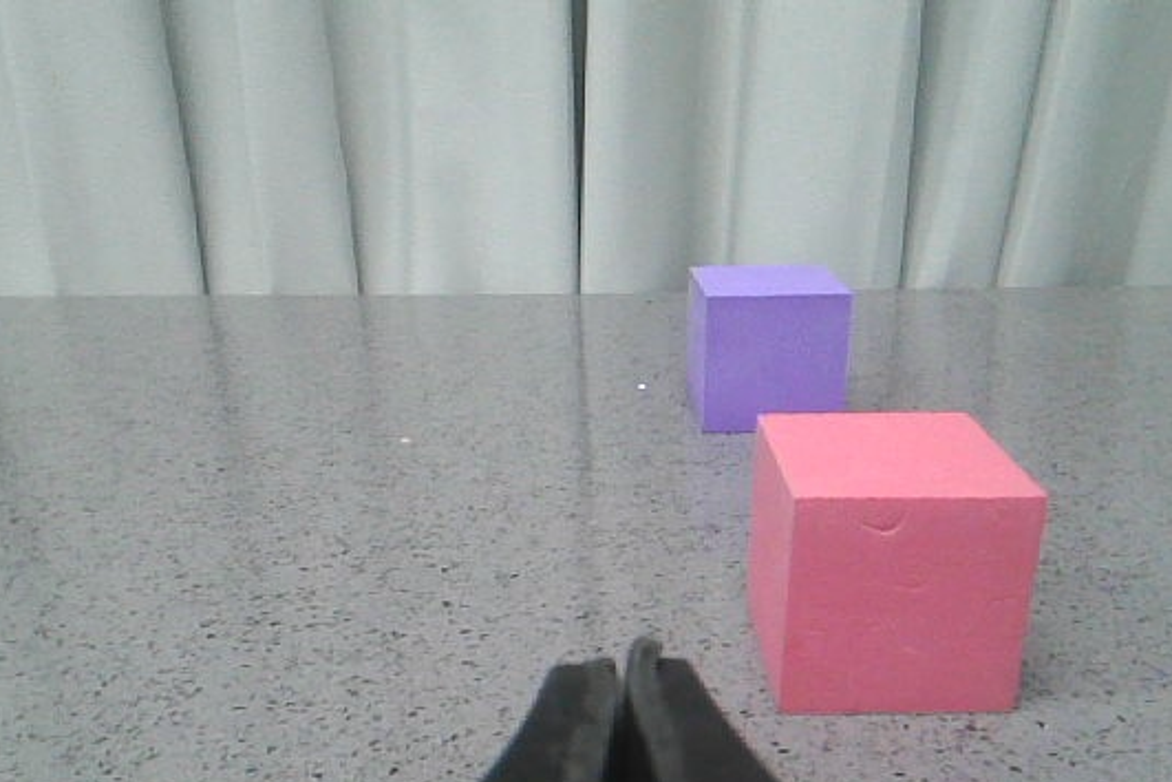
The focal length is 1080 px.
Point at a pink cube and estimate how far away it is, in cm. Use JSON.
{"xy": [897, 524], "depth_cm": 25.1}
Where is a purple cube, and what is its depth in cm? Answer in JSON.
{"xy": [771, 325], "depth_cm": 44.5}
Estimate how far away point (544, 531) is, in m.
0.371
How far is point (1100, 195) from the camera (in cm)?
70.7
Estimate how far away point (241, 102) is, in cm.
67.1
